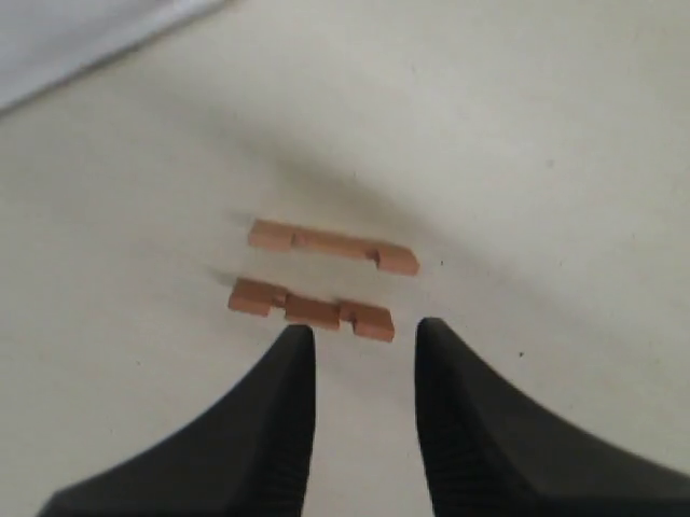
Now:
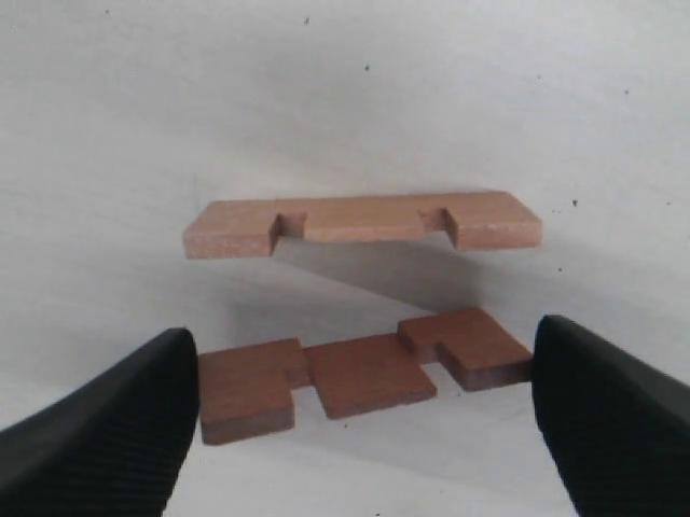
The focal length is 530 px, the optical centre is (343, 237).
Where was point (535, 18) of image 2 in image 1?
[438, 168]
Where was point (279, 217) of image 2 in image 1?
[294, 235]
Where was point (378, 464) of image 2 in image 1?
hidden
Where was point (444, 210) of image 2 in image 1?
[377, 251]
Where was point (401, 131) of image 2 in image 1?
[363, 206]
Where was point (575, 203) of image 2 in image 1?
[442, 262]
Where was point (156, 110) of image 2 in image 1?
[241, 165]
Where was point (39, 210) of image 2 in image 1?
[158, 201]
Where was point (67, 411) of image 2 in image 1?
on the gripper
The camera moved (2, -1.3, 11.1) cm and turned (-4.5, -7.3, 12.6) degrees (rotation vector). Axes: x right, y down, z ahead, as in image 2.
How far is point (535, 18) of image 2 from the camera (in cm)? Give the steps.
In image 1: (438, 168)
Lens distortion: small
Corrected for the turn = (438, 168) rotated by (4.5, 7.3, -12.6) degrees = (488, 95)
Shift in y = 95 − 18 = 77 px
Pixels from centre = 95 − 237 = -142 px
Depth = (focal length × move down − pixels from centre × move ahead) ÷ shift = (530 × (-1.3) − (-142) × 11.1) ÷ 77 = (-689 − (-1576.2)) ÷ 77 = 887.2 ÷ 77 = 11.5 cm
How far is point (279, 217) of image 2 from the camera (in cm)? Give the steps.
In image 1: (294, 235)
Lens distortion: small
Corrected for the turn = (294, 235) rotated by (4.5, 7.3, -12.6) degrees = (357, 197)
Shift in x = 357 − 279 = 78 px
Pixels from centre = 357 − 343 = 14 px
Depth = (focal length × move right − pixels from centre × move ahead) ÷ shift = (530 × 2 − 14 × 11.1) ÷ 78 = (1060 − 155.4) ÷ 78 = 904.6 ÷ 78 = 11.6 cm
